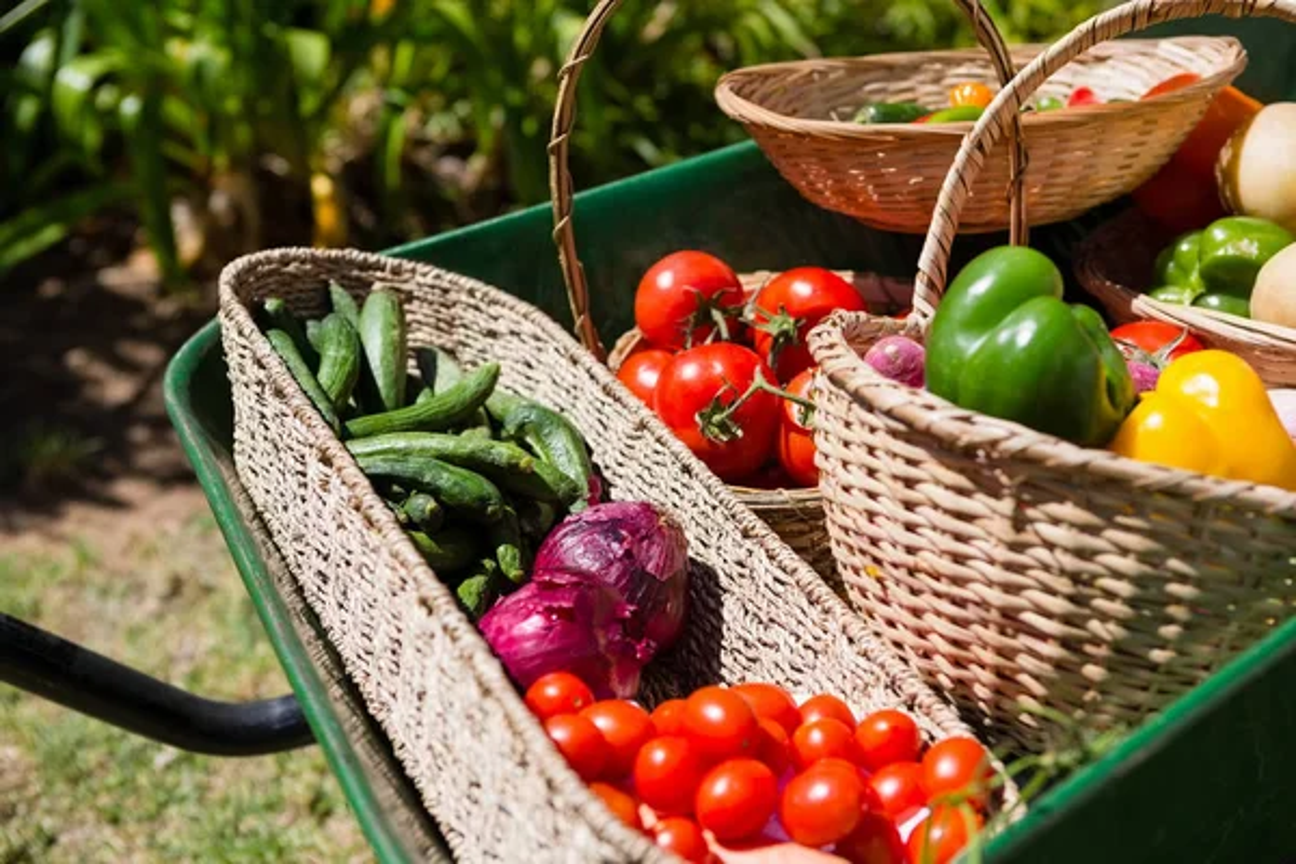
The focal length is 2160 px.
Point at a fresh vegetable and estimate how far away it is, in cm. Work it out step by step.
Position in the image: (1027, 351)
Edge pixels: (947, 290), (1119, 422)
Size in the image = sqrt((1119 - 947)^2 + (422 - 290)^2) = 217 px
True size: about 9.3 cm
Distance = focal length * true size / size in the image = 2160 * 9.3 / 217 = 92.6 cm
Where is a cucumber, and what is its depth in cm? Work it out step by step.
Position in the image: (433, 409)
Edge pixels: (351, 437), (497, 379)
Size in the image = sqrt((497 - 351)^2 + (437 - 379)^2) = 157 px
True size: about 8.4 cm
Distance = focal length * true size / size in the image = 2160 * 8.4 / 157 = 115.6 cm
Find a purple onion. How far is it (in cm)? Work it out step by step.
Position in the image: (567, 636)
Edge pixels: (484, 616), (646, 659)
Size in the image = sqrt((646 - 484)^2 + (659 - 616)^2) = 168 px
True size: about 7.8 cm
Distance = focal length * true size / size in the image = 2160 * 7.8 / 168 = 100.3 cm
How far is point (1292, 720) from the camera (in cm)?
86.1
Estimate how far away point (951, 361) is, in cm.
94.0
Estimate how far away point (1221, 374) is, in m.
0.94
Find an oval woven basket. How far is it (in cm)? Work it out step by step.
Position in the image: (927, 154)
Edge pixels: (724, 111), (1243, 68)
Size in the image = sqrt((1243 - 724)^2 + (111 - 68)^2) = 521 px
True size: about 29.0 cm
Distance = focal length * true size / size in the image = 2160 * 29.0 / 521 = 120.2 cm
